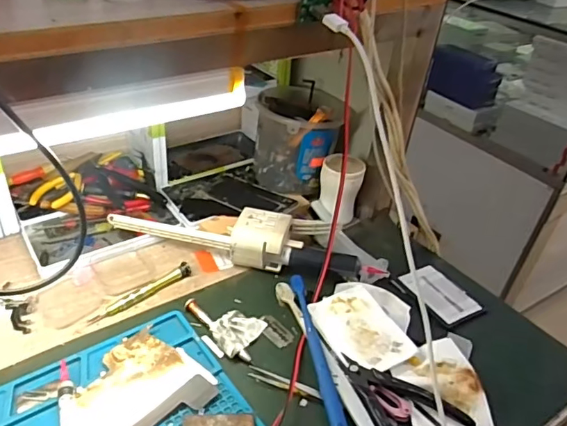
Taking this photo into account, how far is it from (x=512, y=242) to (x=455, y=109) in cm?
35.5

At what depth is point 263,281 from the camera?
57.8cm

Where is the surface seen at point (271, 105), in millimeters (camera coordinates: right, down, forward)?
(-17, -144, 671)

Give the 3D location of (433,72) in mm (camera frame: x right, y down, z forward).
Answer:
(382, -359, 1311)

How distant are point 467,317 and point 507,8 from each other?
976 millimetres

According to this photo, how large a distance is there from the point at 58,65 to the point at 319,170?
397 millimetres

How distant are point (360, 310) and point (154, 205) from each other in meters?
0.31

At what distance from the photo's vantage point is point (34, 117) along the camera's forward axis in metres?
0.33

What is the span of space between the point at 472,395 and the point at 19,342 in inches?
17.01

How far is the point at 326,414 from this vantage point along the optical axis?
43.4 centimetres

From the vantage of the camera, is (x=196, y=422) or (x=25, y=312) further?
(x=25, y=312)

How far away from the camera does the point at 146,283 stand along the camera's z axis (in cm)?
55.4

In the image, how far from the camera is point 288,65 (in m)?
0.72

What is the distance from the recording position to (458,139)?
4.266 ft

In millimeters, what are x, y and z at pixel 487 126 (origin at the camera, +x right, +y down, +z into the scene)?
(487, -208, 1237)

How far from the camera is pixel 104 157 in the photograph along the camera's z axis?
2.284ft

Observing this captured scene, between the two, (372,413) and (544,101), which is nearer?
(372,413)

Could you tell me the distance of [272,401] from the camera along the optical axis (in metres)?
0.45

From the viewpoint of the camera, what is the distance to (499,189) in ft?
4.15

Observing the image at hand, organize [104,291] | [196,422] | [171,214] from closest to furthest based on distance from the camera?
[196,422] → [104,291] → [171,214]

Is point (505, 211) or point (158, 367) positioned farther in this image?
point (505, 211)

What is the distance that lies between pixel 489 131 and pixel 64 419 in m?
1.14

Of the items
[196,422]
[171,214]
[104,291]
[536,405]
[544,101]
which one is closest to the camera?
[196,422]
